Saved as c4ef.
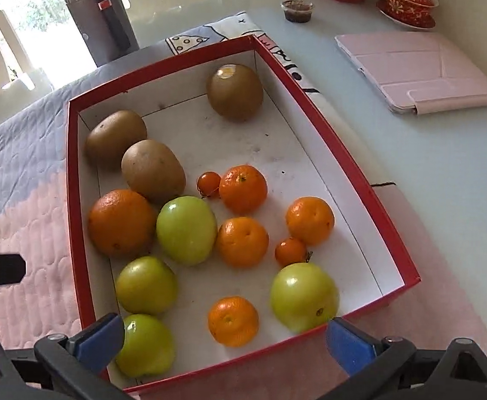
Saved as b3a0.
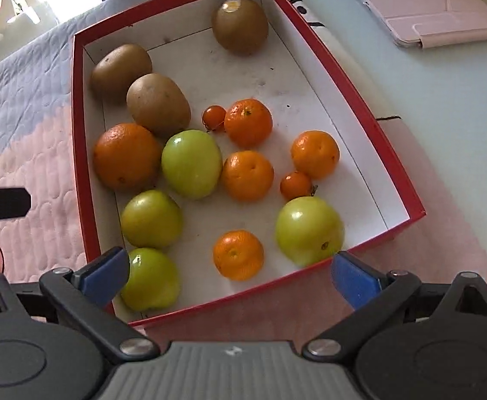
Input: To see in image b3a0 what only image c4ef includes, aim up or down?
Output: Up
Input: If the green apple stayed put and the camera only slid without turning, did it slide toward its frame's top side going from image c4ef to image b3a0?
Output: No
